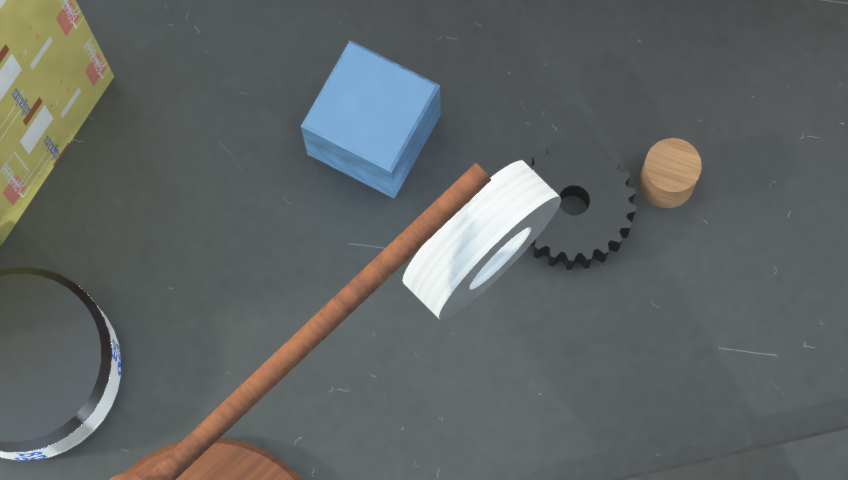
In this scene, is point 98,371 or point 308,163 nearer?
point 98,371

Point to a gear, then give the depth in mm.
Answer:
[598, 197], 919 mm

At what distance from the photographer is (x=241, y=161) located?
0.945 m

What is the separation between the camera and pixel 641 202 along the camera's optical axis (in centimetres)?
93.7

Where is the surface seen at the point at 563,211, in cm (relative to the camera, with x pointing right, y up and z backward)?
(6.5, 1.3, -91.7)

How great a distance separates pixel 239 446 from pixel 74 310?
3.81 inches

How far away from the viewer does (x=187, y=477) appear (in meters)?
0.894

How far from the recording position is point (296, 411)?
91.5 centimetres

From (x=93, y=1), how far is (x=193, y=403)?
206 millimetres

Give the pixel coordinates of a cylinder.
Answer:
(670, 173)

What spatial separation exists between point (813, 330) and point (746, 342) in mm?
32

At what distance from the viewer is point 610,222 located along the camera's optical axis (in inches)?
36.05

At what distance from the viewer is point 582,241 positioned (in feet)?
2.998

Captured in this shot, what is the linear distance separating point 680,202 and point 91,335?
0.281 metres

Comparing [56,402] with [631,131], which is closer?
[56,402]

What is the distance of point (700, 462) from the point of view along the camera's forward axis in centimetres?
89.6

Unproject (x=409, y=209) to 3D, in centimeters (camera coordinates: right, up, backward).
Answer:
(-0.7, 1.4, -93.8)

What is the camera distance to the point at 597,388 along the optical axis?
3.003ft
